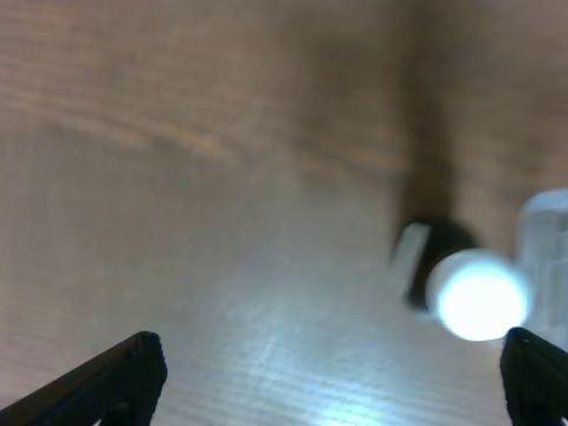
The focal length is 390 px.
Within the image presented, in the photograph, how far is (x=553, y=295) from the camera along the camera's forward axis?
0.570 feet

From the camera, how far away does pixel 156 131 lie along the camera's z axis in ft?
0.861

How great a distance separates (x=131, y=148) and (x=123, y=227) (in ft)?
0.174

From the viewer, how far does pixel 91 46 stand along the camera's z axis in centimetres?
26.8

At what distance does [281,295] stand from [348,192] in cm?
8.0

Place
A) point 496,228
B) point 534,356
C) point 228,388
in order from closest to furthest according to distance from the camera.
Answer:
point 534,356, point 496,228, point 228,388

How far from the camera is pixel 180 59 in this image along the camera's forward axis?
0.259 metres

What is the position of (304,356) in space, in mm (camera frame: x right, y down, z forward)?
(14, 94, 252)

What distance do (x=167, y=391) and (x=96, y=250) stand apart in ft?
0.348

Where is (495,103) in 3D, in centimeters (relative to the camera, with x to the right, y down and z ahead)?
(13.3, -6.9, 22.8)

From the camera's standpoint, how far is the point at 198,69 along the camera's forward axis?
0.843 ft

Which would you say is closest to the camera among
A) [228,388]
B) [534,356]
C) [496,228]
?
[534,356]

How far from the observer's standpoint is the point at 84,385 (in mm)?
71

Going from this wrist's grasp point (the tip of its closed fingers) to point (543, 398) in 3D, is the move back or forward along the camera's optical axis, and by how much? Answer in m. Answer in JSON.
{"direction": "back", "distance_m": 0.022}

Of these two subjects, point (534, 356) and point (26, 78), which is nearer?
point (534, 356)

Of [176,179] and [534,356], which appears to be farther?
[176,179]

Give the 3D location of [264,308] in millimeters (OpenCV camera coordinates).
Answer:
(-12, 63, 255)

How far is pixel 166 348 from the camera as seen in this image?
0.266m

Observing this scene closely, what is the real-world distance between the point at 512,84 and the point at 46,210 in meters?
0.317

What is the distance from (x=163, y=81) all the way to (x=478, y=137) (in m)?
0.207

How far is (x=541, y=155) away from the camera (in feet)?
0.738

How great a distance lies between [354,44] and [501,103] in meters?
0.100

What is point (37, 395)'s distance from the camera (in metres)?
0.068

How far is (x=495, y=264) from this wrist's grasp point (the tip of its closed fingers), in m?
0.074

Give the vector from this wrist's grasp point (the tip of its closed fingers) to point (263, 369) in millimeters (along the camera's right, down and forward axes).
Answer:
(-22, 70, 162)

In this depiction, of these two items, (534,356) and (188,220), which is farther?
(188,220)

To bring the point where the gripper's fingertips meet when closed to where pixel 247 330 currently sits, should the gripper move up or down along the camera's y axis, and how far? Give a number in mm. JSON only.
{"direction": "down", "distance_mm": 44}
